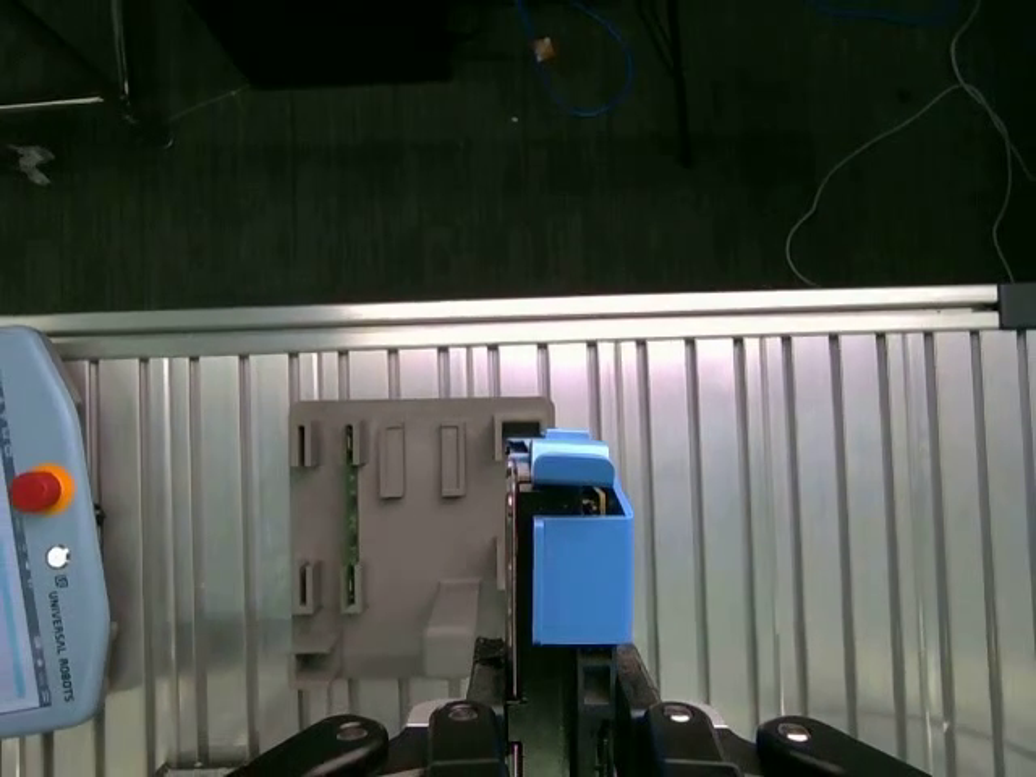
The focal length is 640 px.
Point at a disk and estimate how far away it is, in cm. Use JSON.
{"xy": [578, 567], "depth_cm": 12.1}
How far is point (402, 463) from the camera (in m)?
0.49
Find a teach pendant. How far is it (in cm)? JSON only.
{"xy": [41, 567], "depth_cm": 45.8}
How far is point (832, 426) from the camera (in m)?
0.52
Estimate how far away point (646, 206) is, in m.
1.34
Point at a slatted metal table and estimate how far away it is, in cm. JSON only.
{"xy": [810, 536], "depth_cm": 51.5}
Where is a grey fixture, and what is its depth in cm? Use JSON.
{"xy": [407, 552], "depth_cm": 49.7}
